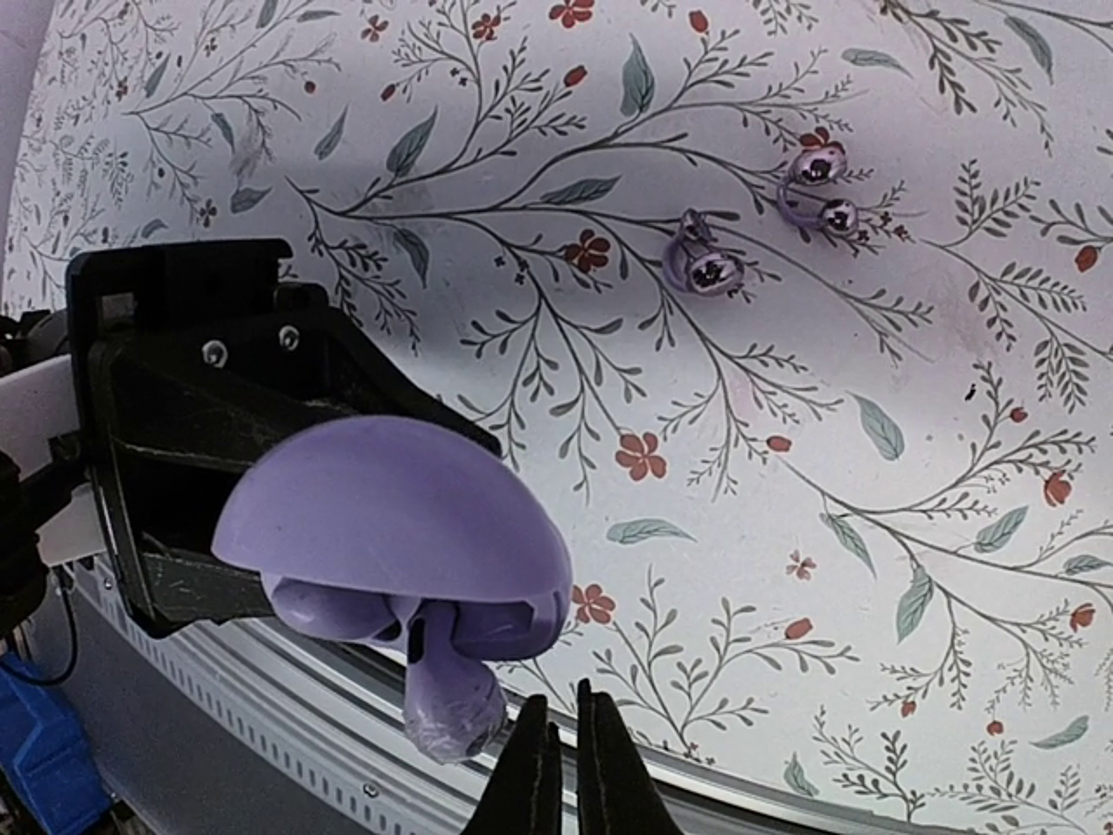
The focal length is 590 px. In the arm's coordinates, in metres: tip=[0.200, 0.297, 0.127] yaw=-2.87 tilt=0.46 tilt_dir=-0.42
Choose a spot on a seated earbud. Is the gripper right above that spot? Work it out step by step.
Seated earbud: at (818, 166)
Going straight down, the gripper lands at: (686, 511)
Error right in the image ≈ 0.044 m
Error up in the image ≈ 0.114 m
Image right, in the arm's axes = (cos(yaw), sin(yaw)) = (cos(-2.87), sin(-2.87)) = (-0.963, -0.268)
Image up, in the arm's axes = (-sin(yaw), cos(yaw)) = (0.268, -0.963)
Move = error right × image right + error up × image up = 0.044 × (-0.963, -0.268) + 0.114 × (0.268, -0.963) = (-0.012, -0.122) m
New position = tip + move = (0.200, 0.297) + (-0.012, -0.122) = (0.188, 0.175) m
Length of the move = √((-0.012)² + (-0.122)²) = 0.123 m
Lined up (within 0.02 m)? 0.123 ≥ 0.02, so no
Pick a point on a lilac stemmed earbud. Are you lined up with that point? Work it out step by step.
Lilac stemmed earbud: at (698, 268)
Going straight down, the gripper lands at: (686, 511)
Error right in the image ≈ 0.005 m
Error up in the image ≈ 0.083 m
Image right, in the arm's axes = (cos(yaw), sin(yaw)) = (cos(-2.87), sin(-2.87)) = (-0.963, -0.268)
Image up, in the arm's axes = (-sin(yaw), cos(yaw)) = (0.268, -0.963)
Move = error right × image right + error up × image up = 0.005 × (-0.963, -0.268) + 0.083 × (0.268, -0.963) = (0.017, -0.081) m
New position = tip + move = (0.200, 0.297) + (0.017, -0.081) = (0.217, 0.216) m
Length of the move = √(0.017² + (-0.081)²) = 0.083 m
Lined up (within 0.02 m)? 0.083 ≥ 0.02, so no
